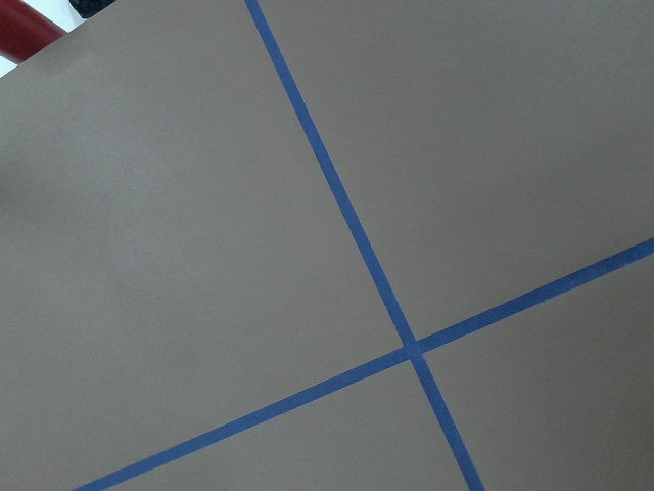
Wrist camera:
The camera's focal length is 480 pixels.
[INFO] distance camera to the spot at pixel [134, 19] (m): 0.440
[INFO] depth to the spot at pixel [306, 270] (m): 0.381
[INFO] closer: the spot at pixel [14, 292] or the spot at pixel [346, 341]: spot at pixel [346, 341]
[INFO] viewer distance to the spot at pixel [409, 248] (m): 0.364
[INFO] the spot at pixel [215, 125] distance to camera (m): 0.411
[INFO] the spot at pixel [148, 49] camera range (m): 0.434
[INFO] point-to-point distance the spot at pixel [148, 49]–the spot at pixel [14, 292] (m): 0.257
